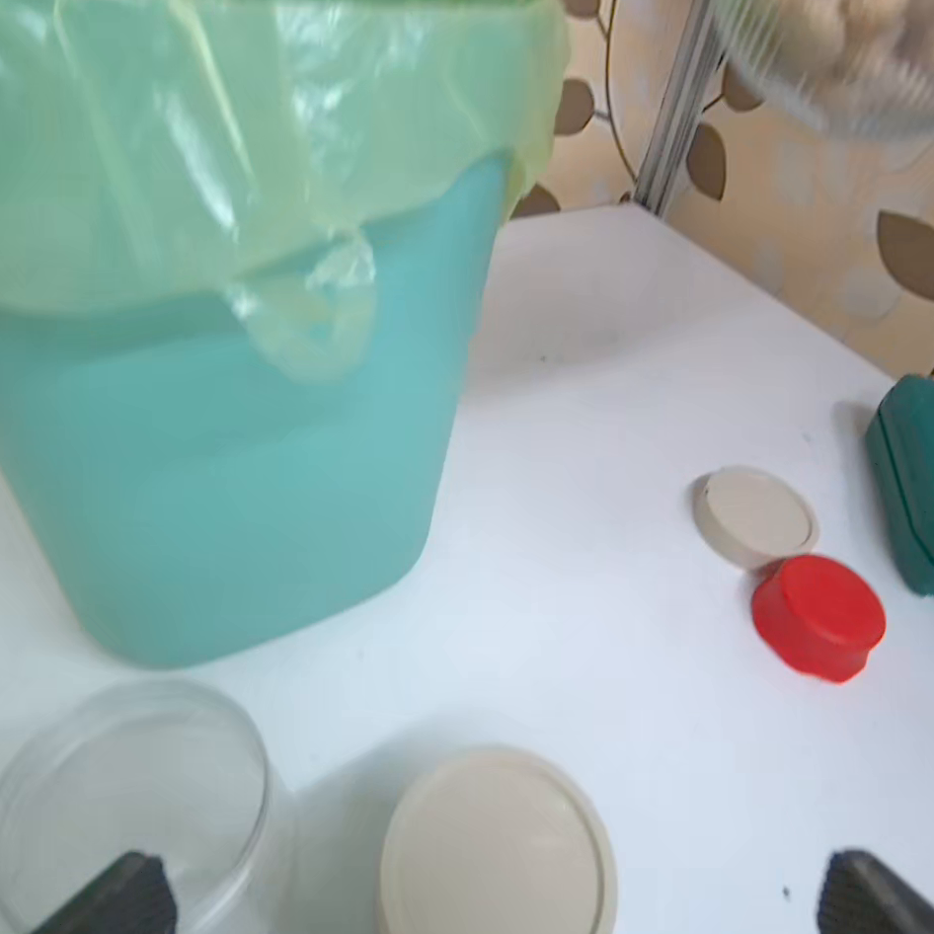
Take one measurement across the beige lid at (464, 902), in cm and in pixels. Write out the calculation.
True span ≈ 7.7 cm
Edge pixels: (376, 902), (616, 902)
Apparent span = 616 - 376 = 240 px
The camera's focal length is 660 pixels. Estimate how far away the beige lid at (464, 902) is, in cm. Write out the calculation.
Distance from the camera = focal length · true span / apparent span = 660 · 7.7 / 240 = 21.2 cm
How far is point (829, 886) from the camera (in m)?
0.093
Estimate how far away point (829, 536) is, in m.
0.468
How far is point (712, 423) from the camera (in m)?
0.535
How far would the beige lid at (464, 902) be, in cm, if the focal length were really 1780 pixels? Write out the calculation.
Distance from the camera = focal length · true span / apparent span = 1780 · 7.7 / 240 = 57.1 cm
